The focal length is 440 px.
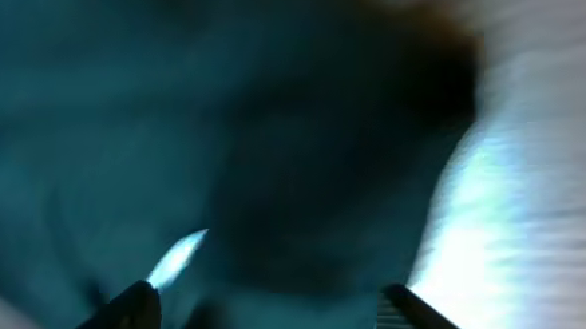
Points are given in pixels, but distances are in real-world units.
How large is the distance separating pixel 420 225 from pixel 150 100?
0.380 feet

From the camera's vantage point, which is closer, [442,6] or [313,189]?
[442,6]

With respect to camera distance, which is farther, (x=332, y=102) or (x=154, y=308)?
(x=332, y=102)

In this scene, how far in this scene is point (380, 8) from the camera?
0.13 metres

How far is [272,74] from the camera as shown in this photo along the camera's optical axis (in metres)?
0.15

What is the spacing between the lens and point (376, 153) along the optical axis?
0.16m

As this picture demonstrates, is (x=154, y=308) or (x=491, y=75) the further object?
(x=491, y=75)

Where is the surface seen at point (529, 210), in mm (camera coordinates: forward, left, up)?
(156, -81, -16)

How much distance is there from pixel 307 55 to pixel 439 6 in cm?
4.3

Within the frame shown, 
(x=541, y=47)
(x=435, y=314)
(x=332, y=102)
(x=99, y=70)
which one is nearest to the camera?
(x=435, y=314)

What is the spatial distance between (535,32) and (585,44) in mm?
13

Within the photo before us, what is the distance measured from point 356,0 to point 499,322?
147 millimetres

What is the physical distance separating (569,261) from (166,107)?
160 mm

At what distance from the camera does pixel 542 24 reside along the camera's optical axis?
0.398 feet

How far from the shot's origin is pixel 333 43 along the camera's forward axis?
13.9 cm

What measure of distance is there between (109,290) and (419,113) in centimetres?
19.7

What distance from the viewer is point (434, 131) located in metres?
0.15

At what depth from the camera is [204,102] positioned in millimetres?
164

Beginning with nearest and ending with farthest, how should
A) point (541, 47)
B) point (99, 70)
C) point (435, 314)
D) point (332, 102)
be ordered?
point (435, 314), point (541, 47), point (332, 102), point (99, 70)

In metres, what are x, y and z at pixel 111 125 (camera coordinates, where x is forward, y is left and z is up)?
(0.183, 0.079, 0.017)

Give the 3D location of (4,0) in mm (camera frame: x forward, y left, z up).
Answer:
(168, 119, 68)

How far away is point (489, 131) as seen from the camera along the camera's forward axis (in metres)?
0.14

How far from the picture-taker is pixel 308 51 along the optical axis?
5.63 inches
